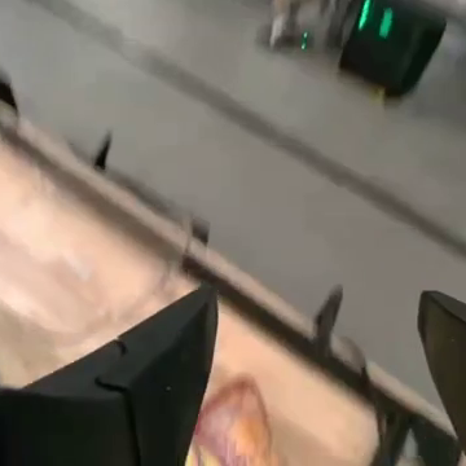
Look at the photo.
Query: To center the gripper on the red packet near <229, 414>, go left or right? Use a full sentence.
Result: The side of the gripper that the red packet near <229, 414> is on is the left.
Query: how far forward along the approach axis is the red packet near <229, 414> relative to the finger tips
Use a full sentence.
Result: In the gripper's forward direction, the gap from the tips to the red packet near <229, 414> measures 22.2 cm.
